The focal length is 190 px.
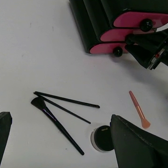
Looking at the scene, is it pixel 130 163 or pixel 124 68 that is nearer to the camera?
pixel 130 163

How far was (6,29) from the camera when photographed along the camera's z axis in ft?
1.525

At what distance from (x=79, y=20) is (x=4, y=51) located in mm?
233

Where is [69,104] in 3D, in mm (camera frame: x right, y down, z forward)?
(-38, 52, 462)

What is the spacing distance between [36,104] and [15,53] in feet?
0.463

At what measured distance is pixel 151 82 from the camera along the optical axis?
629mm

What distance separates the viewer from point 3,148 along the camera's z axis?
5.06 inches

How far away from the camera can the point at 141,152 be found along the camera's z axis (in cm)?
9.2

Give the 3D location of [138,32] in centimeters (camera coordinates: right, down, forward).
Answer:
(14.2, -13.5, 51.0)

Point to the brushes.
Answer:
[57,123]

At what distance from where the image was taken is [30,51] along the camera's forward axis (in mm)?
472

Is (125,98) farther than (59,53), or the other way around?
(125,98)

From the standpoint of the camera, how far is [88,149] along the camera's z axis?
17.29 inches

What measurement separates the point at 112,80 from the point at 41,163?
1.004ft

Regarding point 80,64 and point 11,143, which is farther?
point 80,64

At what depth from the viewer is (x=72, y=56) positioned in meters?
0.526

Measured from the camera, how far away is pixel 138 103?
1.867 feet

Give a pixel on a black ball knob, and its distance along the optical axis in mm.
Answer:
[147, 25], 463 mm

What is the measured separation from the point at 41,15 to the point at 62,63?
159 mm

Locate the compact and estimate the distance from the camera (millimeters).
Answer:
(104, 138), 440 millimeters
